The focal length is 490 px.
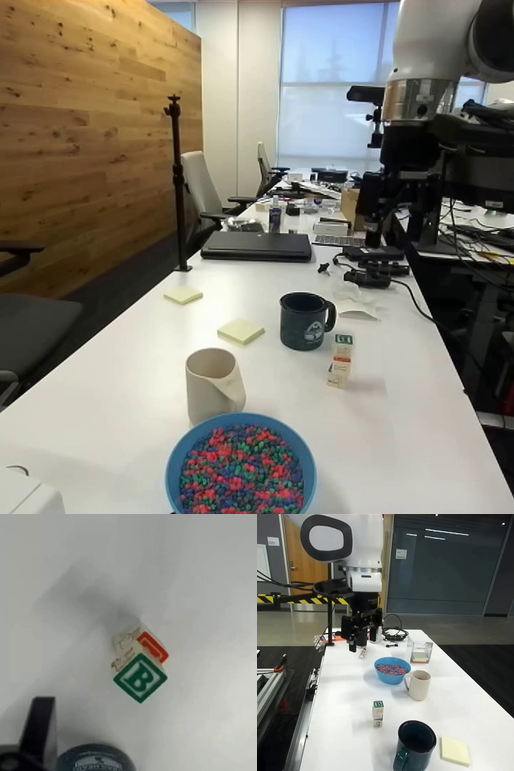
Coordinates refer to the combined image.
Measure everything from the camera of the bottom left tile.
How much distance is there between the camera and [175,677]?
1.530 ft

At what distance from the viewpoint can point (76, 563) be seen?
1.376ft

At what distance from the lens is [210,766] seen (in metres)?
0.50

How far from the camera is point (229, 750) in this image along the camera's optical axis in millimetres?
496

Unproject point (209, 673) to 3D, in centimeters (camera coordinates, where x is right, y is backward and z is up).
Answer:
(7.6, -46.8, -3.0)

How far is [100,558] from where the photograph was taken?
0.42 metres

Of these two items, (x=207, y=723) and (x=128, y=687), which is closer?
(x=128, y=687)

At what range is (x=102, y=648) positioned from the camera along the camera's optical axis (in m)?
0.45

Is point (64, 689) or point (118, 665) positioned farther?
point (64, 689)

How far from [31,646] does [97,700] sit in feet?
0.27

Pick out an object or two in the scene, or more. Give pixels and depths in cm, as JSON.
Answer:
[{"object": "blocks", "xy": [138, 661], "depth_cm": 35.1}]

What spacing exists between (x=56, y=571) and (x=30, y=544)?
0.103 ft

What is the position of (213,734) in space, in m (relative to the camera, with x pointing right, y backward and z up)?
(0.084, -0.489, -0.091)

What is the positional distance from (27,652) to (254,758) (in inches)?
9.84

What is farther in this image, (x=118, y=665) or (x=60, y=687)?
(x=60, y=687)

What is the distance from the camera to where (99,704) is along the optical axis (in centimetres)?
46.8

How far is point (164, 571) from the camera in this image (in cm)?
43.1

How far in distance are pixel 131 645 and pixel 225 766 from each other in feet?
0.65
